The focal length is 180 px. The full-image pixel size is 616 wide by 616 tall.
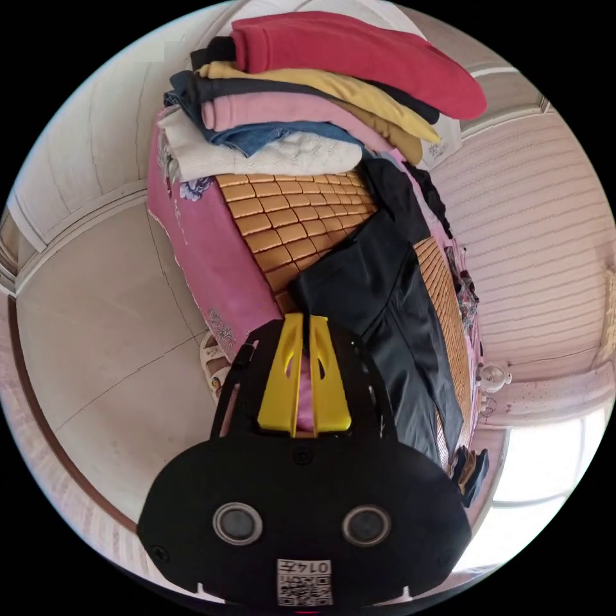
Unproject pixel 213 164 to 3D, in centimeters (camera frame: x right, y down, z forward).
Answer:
(-12.7, -19.7, 16.9)

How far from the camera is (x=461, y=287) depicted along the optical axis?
2.567 feet

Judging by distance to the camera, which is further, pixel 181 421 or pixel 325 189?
pixel 181 421

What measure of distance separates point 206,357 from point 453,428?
1.134m

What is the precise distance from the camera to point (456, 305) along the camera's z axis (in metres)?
0.805

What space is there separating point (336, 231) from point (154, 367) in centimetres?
74.2

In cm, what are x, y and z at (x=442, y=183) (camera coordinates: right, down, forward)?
(143.4, -141.7, 132.2)

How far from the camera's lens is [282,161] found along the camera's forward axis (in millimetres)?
216

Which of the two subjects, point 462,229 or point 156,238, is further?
point 462,229

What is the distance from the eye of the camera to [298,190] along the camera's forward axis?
10.29 inches

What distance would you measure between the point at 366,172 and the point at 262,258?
0.395 meters

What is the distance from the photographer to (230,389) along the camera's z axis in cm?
7.0

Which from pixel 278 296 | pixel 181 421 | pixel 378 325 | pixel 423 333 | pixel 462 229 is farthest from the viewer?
pixel 462 229

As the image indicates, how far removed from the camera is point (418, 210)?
1.609 ft

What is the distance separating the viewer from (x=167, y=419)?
0.481 meters

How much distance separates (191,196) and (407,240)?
0.457 meters

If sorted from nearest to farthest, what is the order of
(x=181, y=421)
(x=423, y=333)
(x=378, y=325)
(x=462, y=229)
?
(x=378, y=325), (x=423, y=333), (x=181, y=421), (x=462, y=229)

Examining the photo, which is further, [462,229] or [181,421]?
[462,229]

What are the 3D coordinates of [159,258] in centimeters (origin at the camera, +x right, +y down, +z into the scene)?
(-63.0, -23.4, 57.9)

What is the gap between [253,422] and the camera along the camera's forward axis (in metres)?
0.060

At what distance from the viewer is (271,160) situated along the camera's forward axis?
0.206 m

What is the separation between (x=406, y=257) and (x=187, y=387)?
32.45 inches

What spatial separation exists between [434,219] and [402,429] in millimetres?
1254
